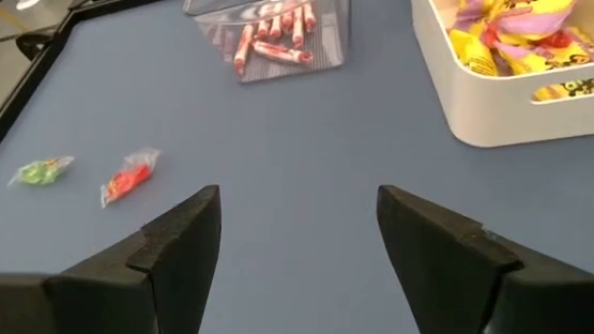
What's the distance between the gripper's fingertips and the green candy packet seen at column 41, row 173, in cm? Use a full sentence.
Measured at the fingertips, my distance to the green candy packet seen at column 41, row 173 is 38.2 cm.
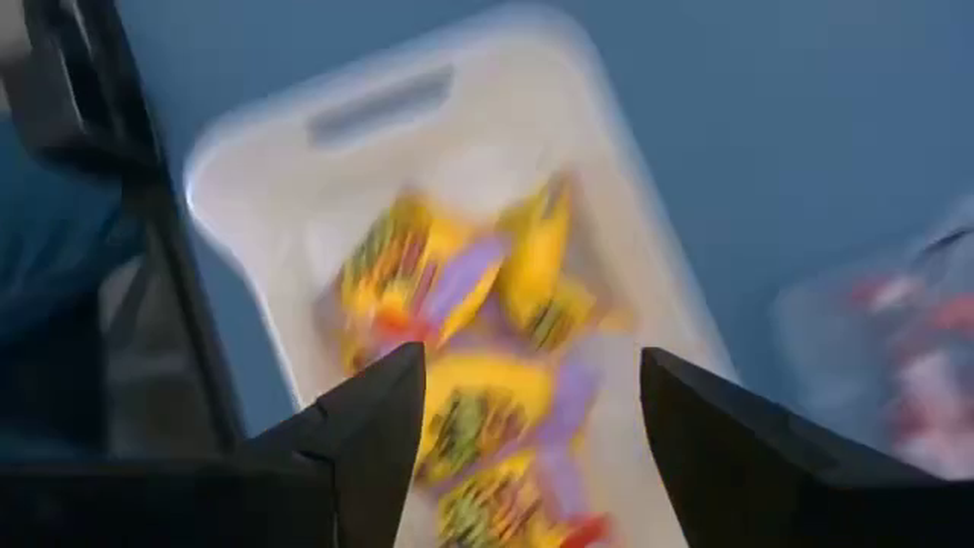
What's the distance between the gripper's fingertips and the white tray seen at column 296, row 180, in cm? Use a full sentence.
Measured at the fingertips, my distance to the white tray seen at column 296, row 180 is 14.0 cm.
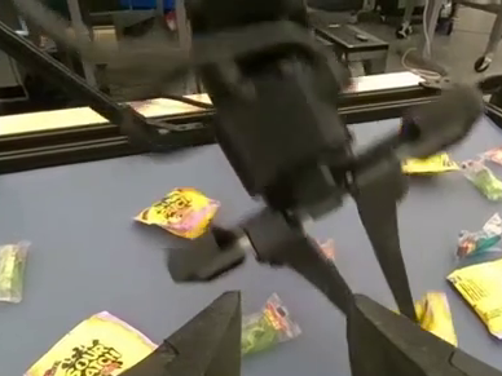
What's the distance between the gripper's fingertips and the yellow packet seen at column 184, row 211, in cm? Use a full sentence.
Measured at the fingertips, my distance to the yellow packet seen at column 184, row 211 is 33.2 cm.
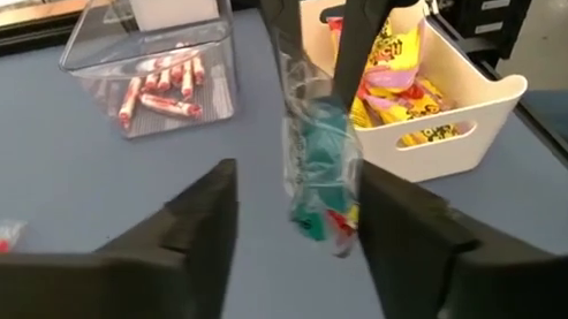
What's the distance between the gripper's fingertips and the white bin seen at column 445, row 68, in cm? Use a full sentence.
Measured at the fingertips, my distance to the white bin seen at column 445, row 68 is 28.5 cm.
